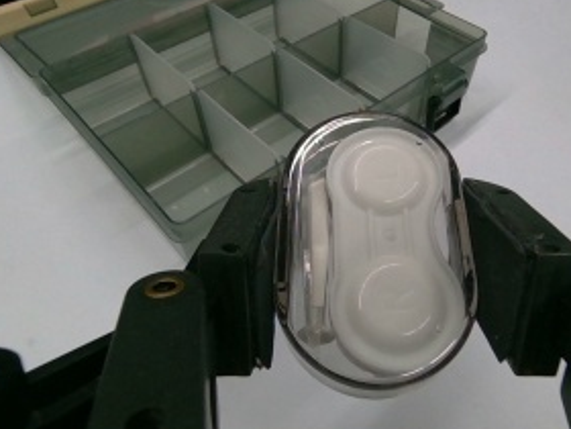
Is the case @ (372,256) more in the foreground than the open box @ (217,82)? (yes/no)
Yes.
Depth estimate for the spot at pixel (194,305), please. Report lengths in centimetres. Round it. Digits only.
7
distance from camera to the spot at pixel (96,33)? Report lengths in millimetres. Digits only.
320
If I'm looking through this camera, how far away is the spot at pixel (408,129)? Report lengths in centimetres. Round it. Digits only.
9
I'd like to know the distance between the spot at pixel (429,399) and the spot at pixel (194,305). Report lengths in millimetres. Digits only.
123
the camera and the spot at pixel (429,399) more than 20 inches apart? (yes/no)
No.
